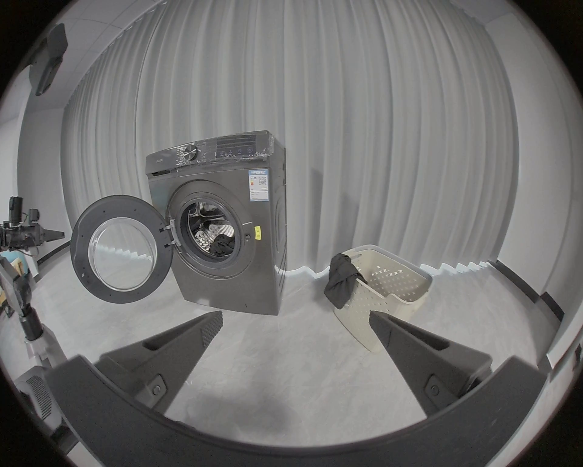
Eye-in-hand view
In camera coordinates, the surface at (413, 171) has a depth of 31.5 inches.
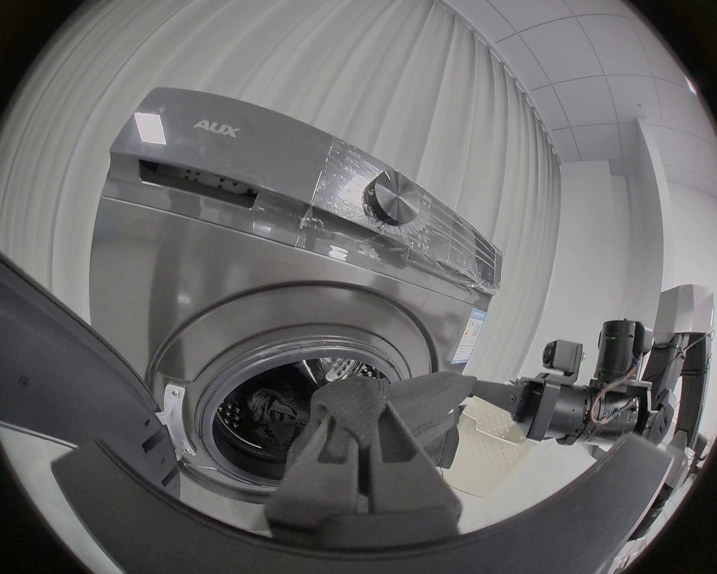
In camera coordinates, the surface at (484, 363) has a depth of 49.0 inches.
